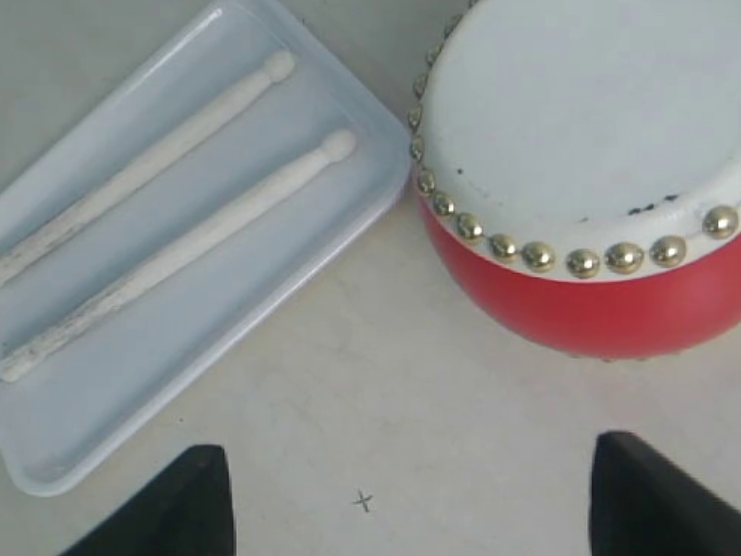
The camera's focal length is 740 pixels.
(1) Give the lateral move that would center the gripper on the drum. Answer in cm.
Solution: Right: 6.4 cm
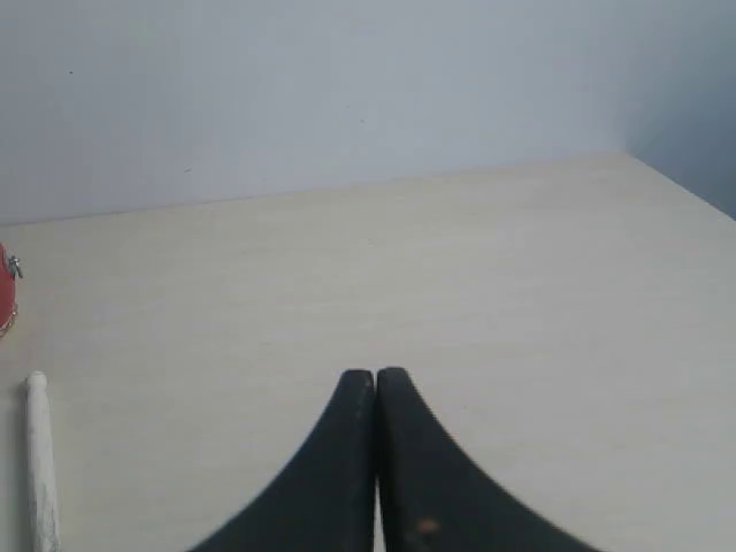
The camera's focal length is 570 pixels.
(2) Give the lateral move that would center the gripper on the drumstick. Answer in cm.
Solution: Left: 19.2 cm
